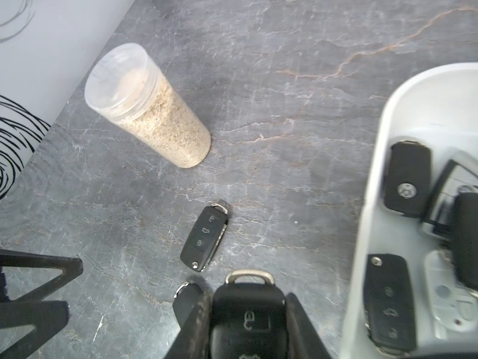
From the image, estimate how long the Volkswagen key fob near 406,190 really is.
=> 2.6 inches.
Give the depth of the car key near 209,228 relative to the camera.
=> 8.7 inches.
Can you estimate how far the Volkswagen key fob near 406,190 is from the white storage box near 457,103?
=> 3.0 inches.
